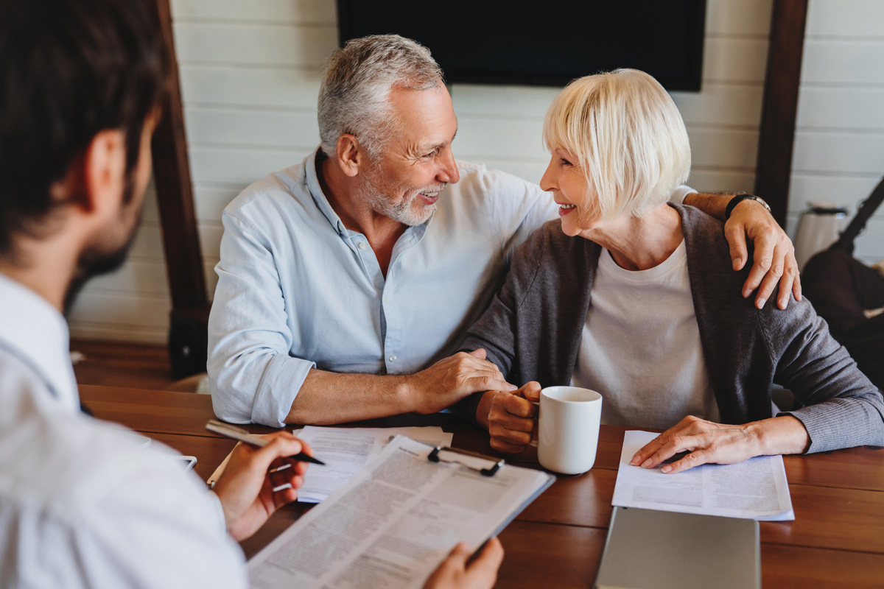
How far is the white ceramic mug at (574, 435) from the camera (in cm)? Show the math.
Edge pixels: (570, 386), (570, 474)
Physical span ≈ 12.7 cm
Span in the image = 474 - 386 = 88 px
Focal length ≈ 680 px
Depth = focal length · physical span / span in the image = 680 · 12.7 / 88 = 98.1 cm
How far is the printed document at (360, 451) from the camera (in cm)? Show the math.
Edge pixels: (293, 433), (452, 433)
Physical span ≈ 25.4 cm
Span in the image = 452 - 293 = 159 px
Depth = focal length · physical span / span in the image = 680 · 25.4 / 159 = 108.6 cm
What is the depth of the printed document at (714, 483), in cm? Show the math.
Edge pixels: (618, 467), (787, 484)
Physical span ≈ 23.8 cm
Span in the image = √((787 - 618)² + (484 - 467)²) = 170 px
Depth = focal length · physical span / span in the image = 680 · 23.8 / 170 = 95.2 cm
